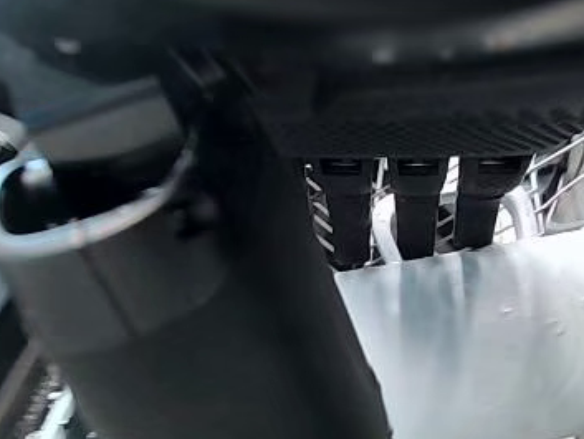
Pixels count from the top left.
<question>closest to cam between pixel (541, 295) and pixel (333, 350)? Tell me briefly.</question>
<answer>Of pixel (541, 295) and pixel (333, 350), nearest the camera position is pixel (333, 350).</answer>
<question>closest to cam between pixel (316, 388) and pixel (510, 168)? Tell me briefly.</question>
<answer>Of pixel (316, 388) and pixel (510, 168), nearest the camera position is pixel (316, 388).</answer>
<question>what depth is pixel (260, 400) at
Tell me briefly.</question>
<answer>Pixel (260, 400) lies at roughly 2.1in from the camera.</answer>
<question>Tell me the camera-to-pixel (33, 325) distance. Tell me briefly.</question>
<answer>In camera coordinates, pixel (33, 325) has a depth of 2.0in.</answer>
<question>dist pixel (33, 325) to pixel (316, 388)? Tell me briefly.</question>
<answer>The real-world distance between pixel (33, 325) and pixel (316, 388) is approximately 1.2in.</answer>
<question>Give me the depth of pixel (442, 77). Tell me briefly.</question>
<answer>The z-distance from the camera to pixel (442, 77) is 2.3in.</answer>
